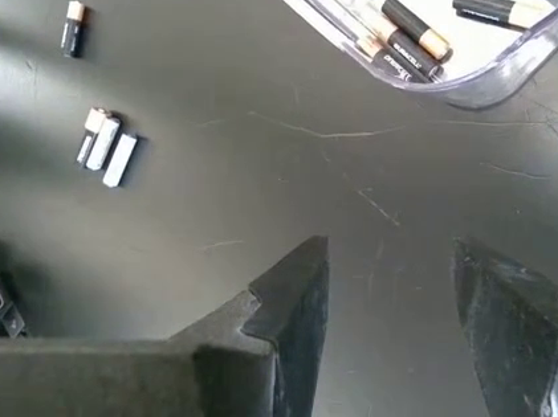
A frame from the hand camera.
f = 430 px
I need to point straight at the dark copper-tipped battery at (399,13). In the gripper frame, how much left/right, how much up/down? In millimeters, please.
19 millimeters right; 59 millimeters up.
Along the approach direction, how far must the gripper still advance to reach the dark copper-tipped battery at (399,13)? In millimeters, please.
~153 millimeters.
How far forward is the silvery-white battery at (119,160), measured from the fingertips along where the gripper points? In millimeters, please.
~209 millimeters.
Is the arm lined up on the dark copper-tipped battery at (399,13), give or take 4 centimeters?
No.
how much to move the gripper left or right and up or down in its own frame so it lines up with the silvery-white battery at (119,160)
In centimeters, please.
17.8 centimeters left; 4.2 centimeters down.
